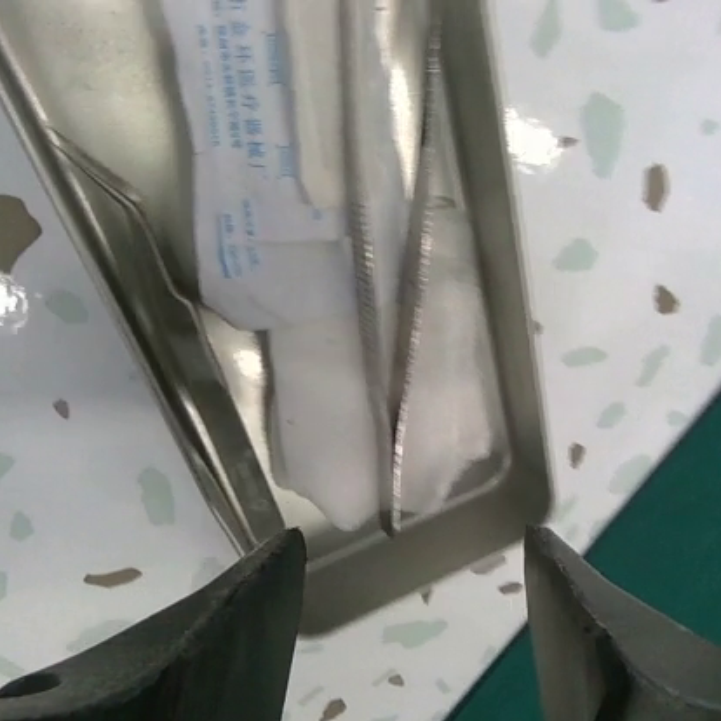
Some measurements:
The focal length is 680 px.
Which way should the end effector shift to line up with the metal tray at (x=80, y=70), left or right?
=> left
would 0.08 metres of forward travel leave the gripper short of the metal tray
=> no
